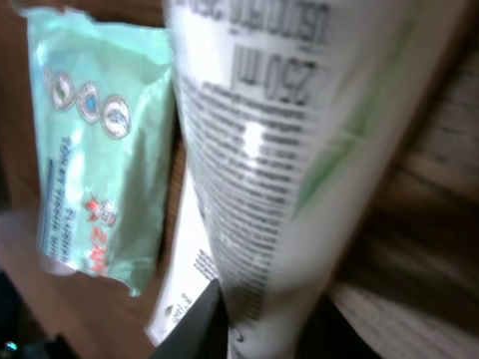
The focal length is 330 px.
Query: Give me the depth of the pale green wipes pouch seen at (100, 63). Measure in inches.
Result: 4 inches.
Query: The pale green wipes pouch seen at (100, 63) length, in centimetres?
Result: 10 centimetres.
